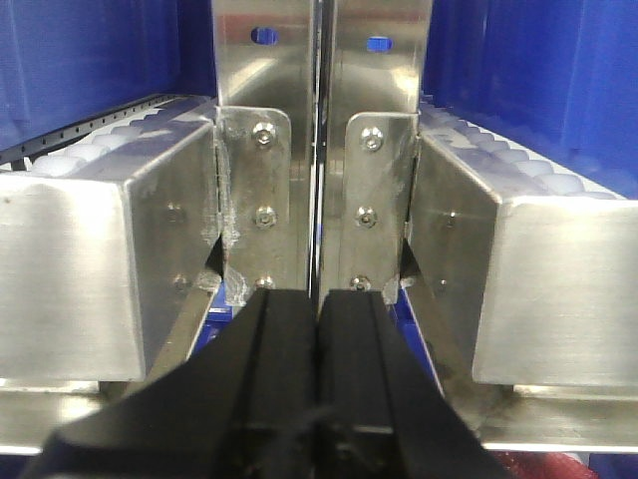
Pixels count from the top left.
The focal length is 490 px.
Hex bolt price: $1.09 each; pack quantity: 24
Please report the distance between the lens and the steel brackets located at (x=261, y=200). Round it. About 11 inches.
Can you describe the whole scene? Two upright metal panels meet in the middle, each with a plate bolted onto it, and a metal channel lined with whitish rounded pieces extends on either side. Blue panels fill the background on the left and right. Dark, blurry gripper fingers reach up from the bottom, and something red is partly visible at the lower right.
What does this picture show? It shows a close-up of a shiny metal structure with bolted plates, flanked by two metal channels holding rows of white rounded pieces, with dark gripper fingers in the foreground.
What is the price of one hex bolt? One hex bolt costs $1.09.
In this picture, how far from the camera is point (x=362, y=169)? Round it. About 11 inches.
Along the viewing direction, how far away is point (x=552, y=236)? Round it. About 6 inches.
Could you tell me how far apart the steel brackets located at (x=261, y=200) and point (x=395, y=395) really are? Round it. About 8 inches.
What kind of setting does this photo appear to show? Metal industrial-style equipment with blue panels
